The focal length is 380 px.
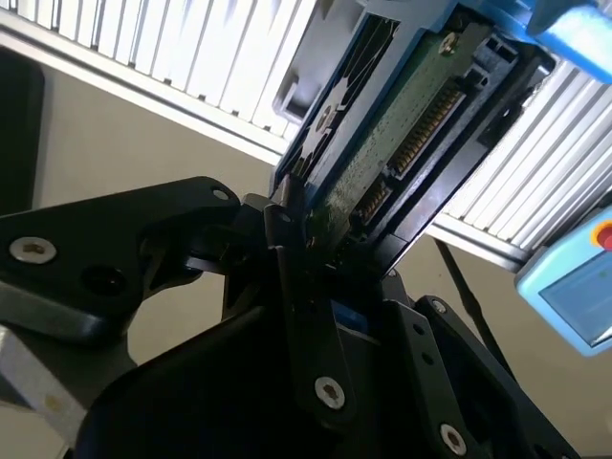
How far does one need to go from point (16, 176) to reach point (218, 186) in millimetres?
1649

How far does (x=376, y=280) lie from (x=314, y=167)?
52mm

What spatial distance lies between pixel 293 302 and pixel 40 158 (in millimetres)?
1640

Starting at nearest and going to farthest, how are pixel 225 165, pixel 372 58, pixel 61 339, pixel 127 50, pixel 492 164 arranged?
pixel 61 339 → pixel 372 58 → pixel 127 50 → pixel 492 164 → pixel 225 165

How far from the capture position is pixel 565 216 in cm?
48.8

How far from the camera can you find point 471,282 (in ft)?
5.057

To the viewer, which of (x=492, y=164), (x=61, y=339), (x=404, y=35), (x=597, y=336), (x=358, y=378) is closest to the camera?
(x=61, y=339)

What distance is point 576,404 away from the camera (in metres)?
1.981

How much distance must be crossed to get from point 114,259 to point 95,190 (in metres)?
1.573

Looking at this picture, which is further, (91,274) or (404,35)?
(404,35)

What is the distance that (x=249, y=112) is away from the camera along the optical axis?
1.437 ft

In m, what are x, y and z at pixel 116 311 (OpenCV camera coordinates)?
(-0.033, 0.014, 0.065)

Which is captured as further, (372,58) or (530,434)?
(372,58)

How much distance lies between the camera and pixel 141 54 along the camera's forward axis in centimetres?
41.1

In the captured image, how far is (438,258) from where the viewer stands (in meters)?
1.496

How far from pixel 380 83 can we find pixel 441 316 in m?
0.073

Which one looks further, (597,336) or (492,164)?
(597,336)

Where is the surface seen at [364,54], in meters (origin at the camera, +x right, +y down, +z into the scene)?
(0.022, -0.064, 0.139)

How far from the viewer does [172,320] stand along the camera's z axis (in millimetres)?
1822

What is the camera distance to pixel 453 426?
73 millimetres

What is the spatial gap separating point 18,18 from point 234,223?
45.2cm

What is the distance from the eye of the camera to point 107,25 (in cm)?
39.7

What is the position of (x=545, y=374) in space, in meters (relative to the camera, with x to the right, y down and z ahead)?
(1.194, 0.725, 1.854)
